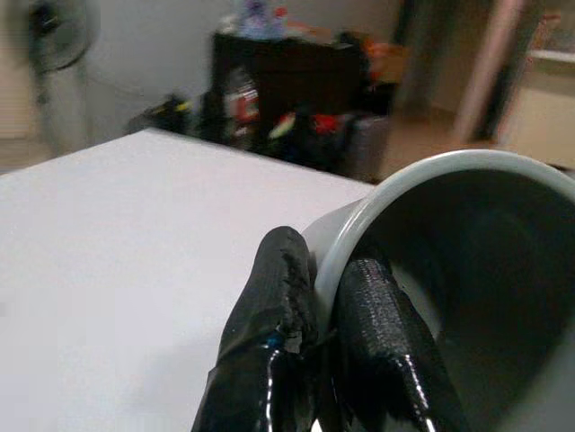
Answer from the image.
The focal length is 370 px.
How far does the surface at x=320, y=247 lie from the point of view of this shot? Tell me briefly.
The depth of the surface at x=320, y=247 is 3.2 inches.

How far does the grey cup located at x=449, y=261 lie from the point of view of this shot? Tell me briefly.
The depth of the grey cup located at x=449, y=261 is 5.2 inches.

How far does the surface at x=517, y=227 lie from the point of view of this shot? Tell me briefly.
The depth of the surface at x=517, y=227 is 4.1 inches.

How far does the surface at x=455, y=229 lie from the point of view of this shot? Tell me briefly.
The depth of the surface at x=455, y=229 is 4.9 inches.

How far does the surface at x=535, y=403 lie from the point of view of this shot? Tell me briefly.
The depth of the surface at x=535, y=403 is 4.1 inches.

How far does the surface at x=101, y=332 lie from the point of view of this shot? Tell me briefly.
The depth of the surface at x=101, y=332 is 11.6 inches.

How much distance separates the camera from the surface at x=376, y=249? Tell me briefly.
The distance from the camera to the surface at x=376, y=249 is 3.0 inches.

